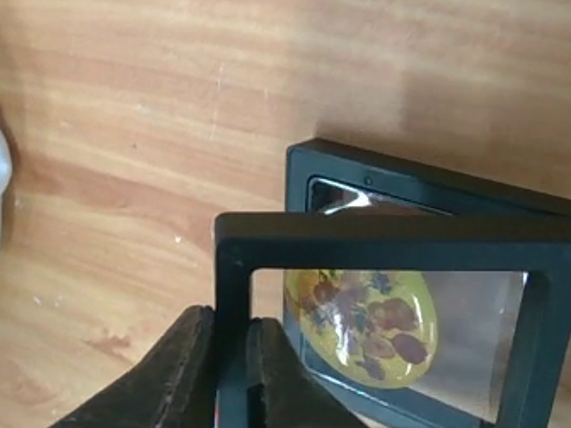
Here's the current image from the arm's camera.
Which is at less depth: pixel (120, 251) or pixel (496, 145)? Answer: pixel (496, 145)
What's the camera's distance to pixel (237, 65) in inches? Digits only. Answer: 7.3
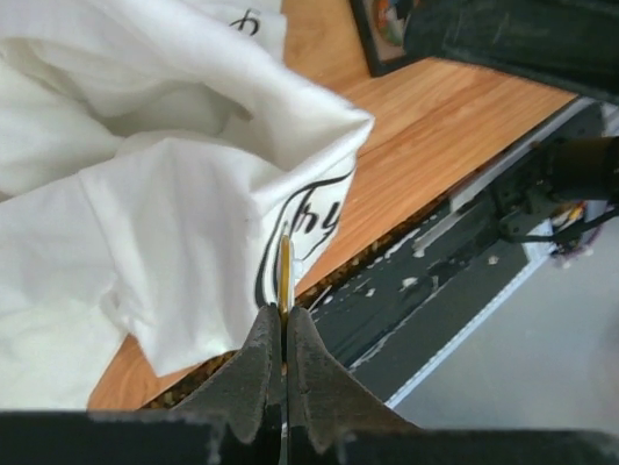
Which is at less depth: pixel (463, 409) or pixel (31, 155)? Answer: pixel (31, 155)
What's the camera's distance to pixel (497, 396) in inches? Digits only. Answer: 20.8
